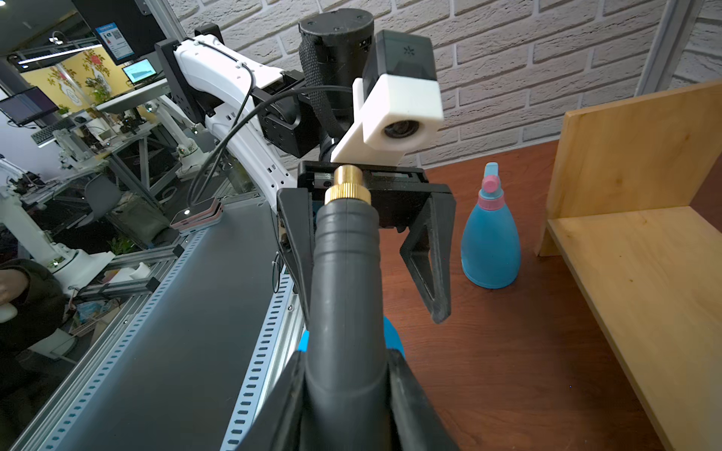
The distance from the camera to the light-blue spray bottle is 36.1cm.
The overall length of the light-blue spray bottle works out to 18.8cm.
In the real scene, the light-blue spray bottle near (490, 249) and the rack near (645, 273) are separated by 15.3cm, point to point.
